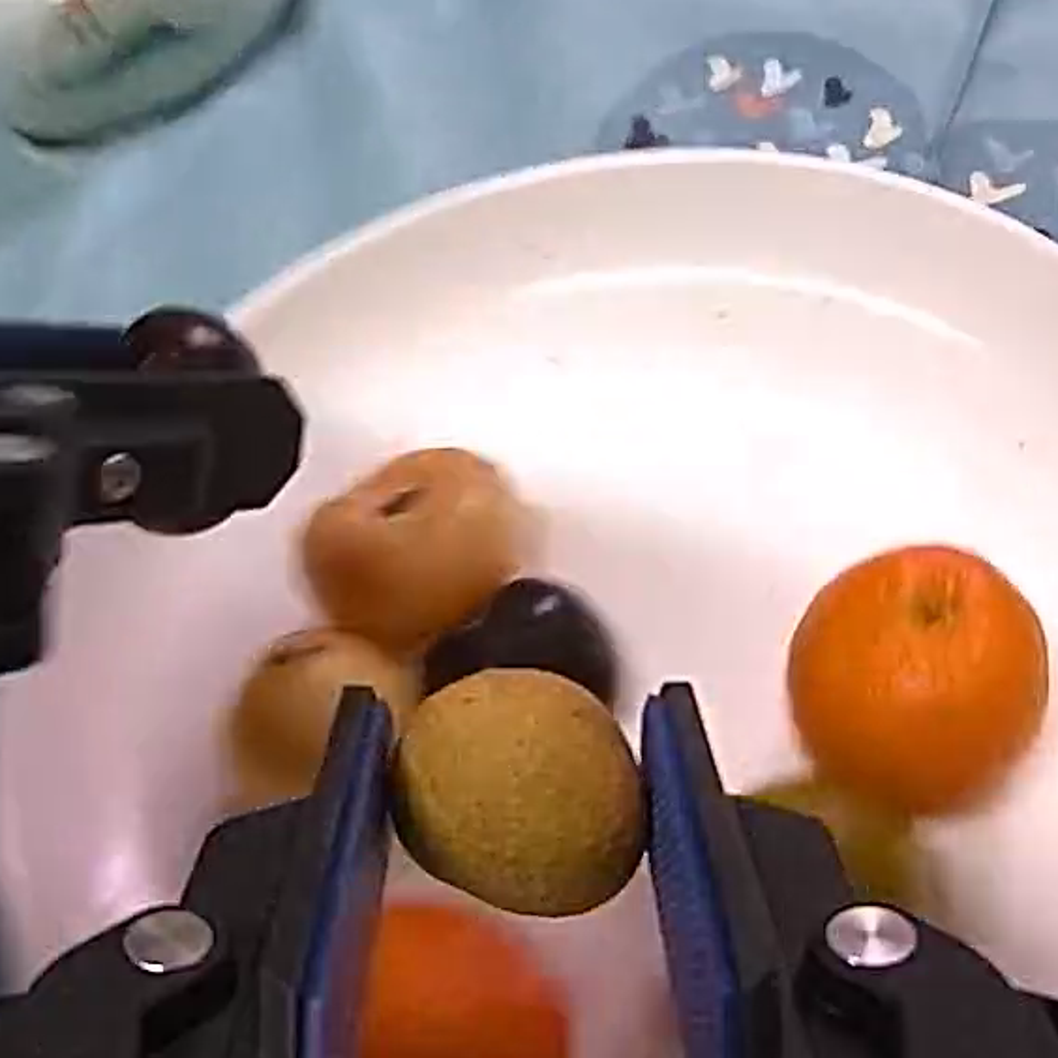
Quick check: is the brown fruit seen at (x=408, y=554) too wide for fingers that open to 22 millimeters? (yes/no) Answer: Yes
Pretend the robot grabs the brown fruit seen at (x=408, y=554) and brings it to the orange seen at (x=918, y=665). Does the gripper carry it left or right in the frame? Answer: Right
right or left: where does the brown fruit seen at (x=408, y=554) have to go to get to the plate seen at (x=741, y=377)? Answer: Right
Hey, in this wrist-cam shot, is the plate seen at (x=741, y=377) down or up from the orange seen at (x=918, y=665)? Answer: Up
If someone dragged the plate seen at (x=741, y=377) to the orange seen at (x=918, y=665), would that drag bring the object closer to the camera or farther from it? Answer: Closer
